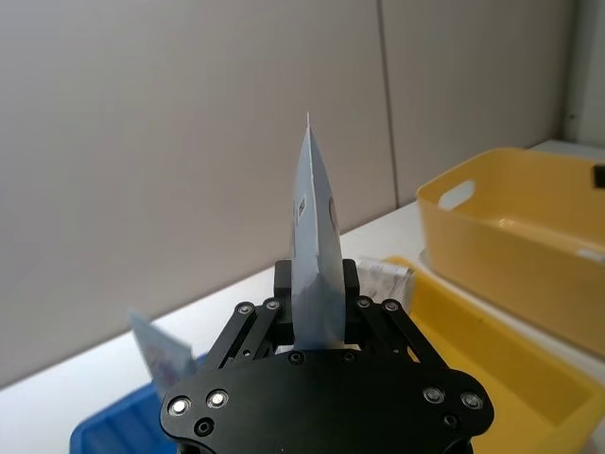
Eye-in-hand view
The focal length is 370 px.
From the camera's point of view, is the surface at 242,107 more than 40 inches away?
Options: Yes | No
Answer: No
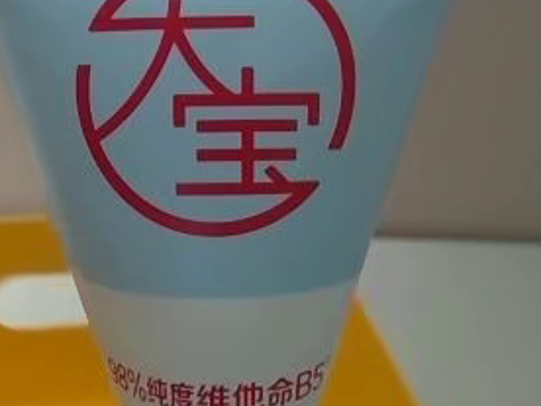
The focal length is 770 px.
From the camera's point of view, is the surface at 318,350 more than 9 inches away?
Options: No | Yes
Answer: No
